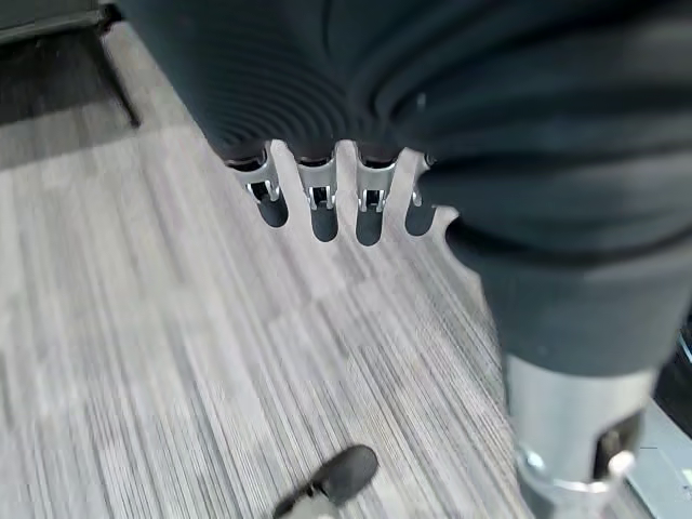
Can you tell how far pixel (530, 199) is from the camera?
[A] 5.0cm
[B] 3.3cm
A

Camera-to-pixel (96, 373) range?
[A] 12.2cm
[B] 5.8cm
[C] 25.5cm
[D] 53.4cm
D

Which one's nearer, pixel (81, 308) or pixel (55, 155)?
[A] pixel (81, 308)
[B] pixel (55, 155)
A

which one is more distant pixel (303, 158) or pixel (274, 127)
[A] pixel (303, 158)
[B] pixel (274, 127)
A

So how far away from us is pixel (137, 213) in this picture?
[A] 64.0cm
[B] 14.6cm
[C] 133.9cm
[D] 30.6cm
A

